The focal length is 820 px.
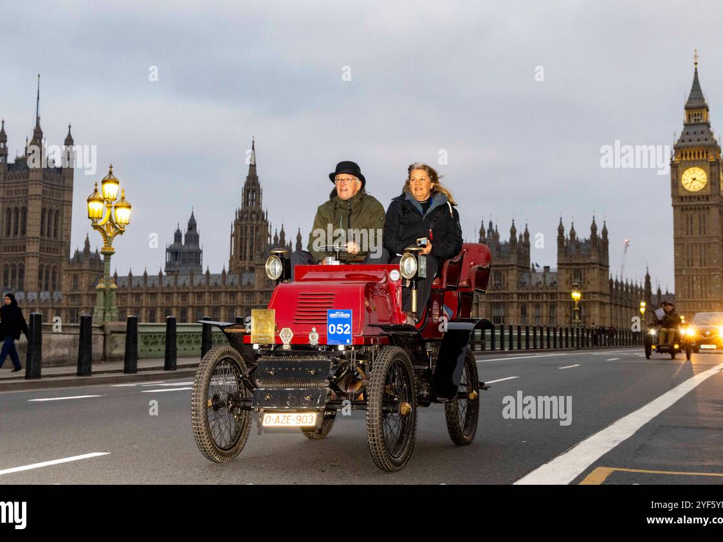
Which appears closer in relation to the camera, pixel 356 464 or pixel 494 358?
pixel 356 464

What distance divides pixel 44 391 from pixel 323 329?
895cm

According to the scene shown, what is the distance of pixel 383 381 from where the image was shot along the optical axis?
5.42 meters

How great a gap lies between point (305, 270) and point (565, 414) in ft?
14.2

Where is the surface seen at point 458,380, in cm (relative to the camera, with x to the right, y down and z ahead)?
(77, 87, 654)

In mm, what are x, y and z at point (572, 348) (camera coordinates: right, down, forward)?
(11568, 4261, 45268)

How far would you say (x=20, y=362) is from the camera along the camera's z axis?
59.6 feet

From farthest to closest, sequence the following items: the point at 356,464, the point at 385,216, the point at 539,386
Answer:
the point at 539,386, the point at 385,216, the point at 356,464

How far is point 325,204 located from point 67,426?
11.9 feet

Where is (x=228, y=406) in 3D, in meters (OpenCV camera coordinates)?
(-0.96, 0.97, 5.91)

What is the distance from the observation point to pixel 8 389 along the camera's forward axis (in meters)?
13.4

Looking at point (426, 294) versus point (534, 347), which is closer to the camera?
point (426, 294)

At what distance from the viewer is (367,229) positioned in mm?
7029

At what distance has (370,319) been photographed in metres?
5.94

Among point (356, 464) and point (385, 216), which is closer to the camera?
point (356, 464)

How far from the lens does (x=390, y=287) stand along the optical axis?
6368mm

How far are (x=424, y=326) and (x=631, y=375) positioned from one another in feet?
37.0

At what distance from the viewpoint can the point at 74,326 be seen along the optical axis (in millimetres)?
20986

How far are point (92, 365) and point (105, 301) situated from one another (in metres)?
3.51

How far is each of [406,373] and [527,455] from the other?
1309 mm

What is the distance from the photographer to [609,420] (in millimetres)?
8781

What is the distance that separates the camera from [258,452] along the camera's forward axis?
263 inches

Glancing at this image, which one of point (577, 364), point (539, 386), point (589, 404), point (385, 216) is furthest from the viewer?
point (577, 364)
